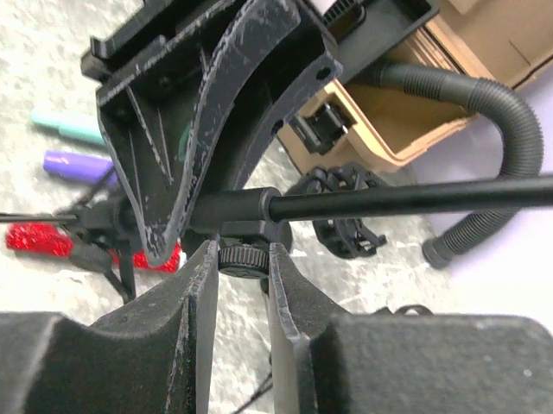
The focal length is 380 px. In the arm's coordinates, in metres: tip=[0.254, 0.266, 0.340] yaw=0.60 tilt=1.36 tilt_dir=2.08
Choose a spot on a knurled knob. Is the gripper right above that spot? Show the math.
Knurled knob: at (243, 259)
Where the gripper would land: (243, 252)
Error right in the image ≈ -0.002 m
Error up in the image ≈ -0.005 m
Image right, in the arm's axes = (cos(yaw), sin(yaw)) = (cos(0.60), sin(0.60)) = (0.825, 0.565)
Image up, in the arm's axes = (-sin(yaw), cos(yaw)) = (-0.565, 0.825)
Move = error right × image right + error up × image up = -0.002 × (0.825, 0.565) + (-0.005) × (-0.565, 0.825) = (0.001, -0.005) m
Goal = tip + move = (0.254, 0.266) + (0.001, -0.005) = (0.255, 0.261) m
Distance to move = √(0.001² + (-0.005)²) = 0.005 m
Lined up (within 0.02 m)? 0.005 < 0.02, so yes
